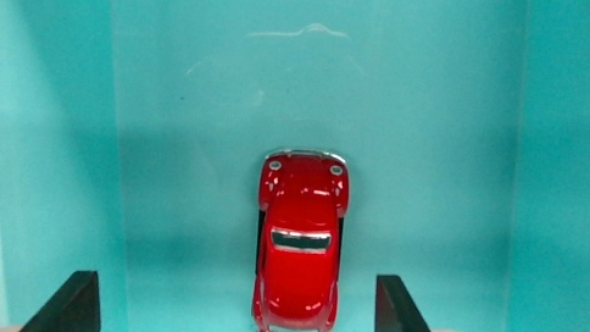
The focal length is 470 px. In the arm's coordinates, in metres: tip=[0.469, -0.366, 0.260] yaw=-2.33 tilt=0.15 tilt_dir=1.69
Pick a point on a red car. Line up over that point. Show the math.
Red car: pixel (301, 247)
Where the gripper would land: (265, 192)
Offset right in the image ≈ 0.020 m
Offset up in the image ≈ -0.018 m
Image right, in the arm's axes = (cos(yaw), sin(yaw)) = (cos(-2.33), sin(-2.33)) = (-0.688, -0.725)
Image up, in the arm's axes = (-sin(yaw), cos(yaw)) = (0.725, -0.688)
Move = offset right * image right + offset up * image up = 0.020 * (-0.688, -0.725) + (-0.018) * (0.725, -0.688) = (-0.027, -0.002) m
Goal = tip + move = (0.469, -0.366) + (-0.027, -0.002) = (0.442, -0.368) m
Length of the move = sqrt((-0.027)^2 + (-0.002)^2) = 0.027 m
Already lined up (within 0.02 m)? 0.027 >= 0.02, so no
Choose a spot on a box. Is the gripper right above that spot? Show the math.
Box: pixel (45, 137)
Where the gripper would land: (265, 192)
Offset right in the image ≈ -0.094 m
Offset up in the image ≈ 0.039 m
Image right, in the arm's axes = (cos(yaw), sin(yaw)) = (cos(-2.33), sin(-2.33)) = (-0.688, -0.725)
Image up, in the arm's axes = (-sin(yaw), cos(yaw)) = (0.725, -0.688)
Move = offset right * image right + offset up * image up = -0.094 * (-0.688, -0.725) + 0.039 * (0.725, -0.688) = (0.093, 0.041) m
Goal = tip + move = (0.469, -0.366) + (0.093, 0.041) = (0.562, -0.325) m
Length of the move = sqrt(0.093^2 + 0.041^2) = 0.102 m
Lined up (within 0.02 m)? 0.102 >= 0.02, so no
